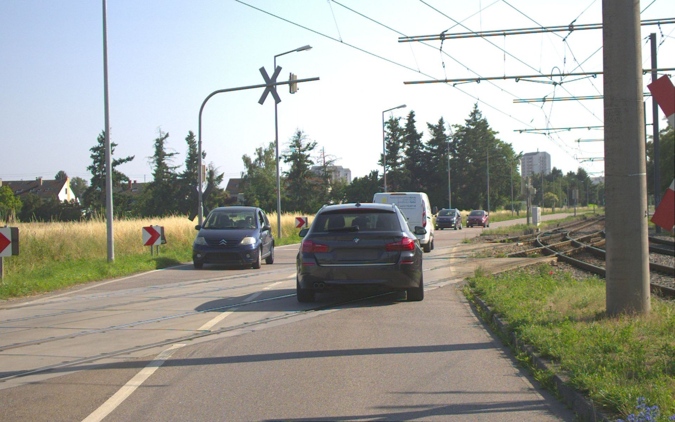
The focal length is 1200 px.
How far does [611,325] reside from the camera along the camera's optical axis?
1222 cm

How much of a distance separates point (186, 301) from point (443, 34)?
2515 cm

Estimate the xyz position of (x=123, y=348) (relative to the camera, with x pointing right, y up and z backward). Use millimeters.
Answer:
(-2111, -1408, -12021)

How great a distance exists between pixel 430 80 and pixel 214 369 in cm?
3185

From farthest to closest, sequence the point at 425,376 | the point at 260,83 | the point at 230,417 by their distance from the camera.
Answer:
the point at 260,83
the point at 425,376
the point at 230,417

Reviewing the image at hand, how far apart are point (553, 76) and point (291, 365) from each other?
3136cm

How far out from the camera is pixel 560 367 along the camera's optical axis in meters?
9.85

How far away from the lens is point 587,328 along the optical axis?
463 inches

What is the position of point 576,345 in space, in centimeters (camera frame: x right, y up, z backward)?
(211, -120, -1054)

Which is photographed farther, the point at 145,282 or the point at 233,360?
the point at 145,282

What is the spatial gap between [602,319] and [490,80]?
2871 cm

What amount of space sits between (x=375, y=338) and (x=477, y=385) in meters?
3.02

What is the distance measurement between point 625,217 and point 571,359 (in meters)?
3.29

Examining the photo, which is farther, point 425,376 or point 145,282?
point 145,282

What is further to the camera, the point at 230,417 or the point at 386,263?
the point at 386,263

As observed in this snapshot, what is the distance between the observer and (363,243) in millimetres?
16436

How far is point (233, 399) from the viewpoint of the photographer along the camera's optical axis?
8.99 meters

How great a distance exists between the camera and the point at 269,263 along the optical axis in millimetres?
29961

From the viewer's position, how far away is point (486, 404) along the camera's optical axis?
29.4 feet

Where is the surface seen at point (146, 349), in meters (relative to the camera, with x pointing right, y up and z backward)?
(-1.86, -1.39, -11.82)

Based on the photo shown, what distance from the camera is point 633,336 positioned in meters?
10.7

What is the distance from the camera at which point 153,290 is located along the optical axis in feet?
69.6

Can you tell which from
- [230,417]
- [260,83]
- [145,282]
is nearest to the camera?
[230,417]
